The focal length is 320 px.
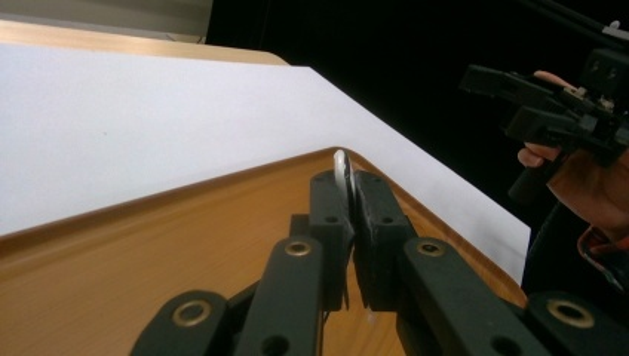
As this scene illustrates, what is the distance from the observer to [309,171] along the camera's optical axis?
34.4 centimetres

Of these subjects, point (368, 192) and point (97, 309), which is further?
point (97, 309)

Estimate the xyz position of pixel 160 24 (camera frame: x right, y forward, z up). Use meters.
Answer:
(-0.687, 1.437, 0.690)

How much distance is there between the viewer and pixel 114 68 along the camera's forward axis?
33.7 centimetres

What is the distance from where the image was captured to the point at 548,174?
1.025 ft

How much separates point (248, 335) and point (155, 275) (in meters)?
0.16

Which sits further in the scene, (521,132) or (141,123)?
(141,123)

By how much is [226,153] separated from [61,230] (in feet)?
0.51

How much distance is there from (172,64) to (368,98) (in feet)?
3.13

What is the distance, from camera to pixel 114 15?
50.56 inches

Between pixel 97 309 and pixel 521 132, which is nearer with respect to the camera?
pixel 97 309

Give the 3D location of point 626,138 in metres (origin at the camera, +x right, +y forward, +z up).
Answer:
(0.228, 0.232, 0.028)

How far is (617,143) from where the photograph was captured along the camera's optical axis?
9.23 inches

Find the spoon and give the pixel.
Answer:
[341,169]

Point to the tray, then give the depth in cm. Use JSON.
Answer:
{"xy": [147, 245], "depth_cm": 19.6}

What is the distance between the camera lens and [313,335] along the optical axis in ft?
0.15

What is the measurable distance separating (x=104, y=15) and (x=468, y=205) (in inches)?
58.34

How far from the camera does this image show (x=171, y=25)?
4.842 ft

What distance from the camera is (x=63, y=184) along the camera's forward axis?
20.6cm
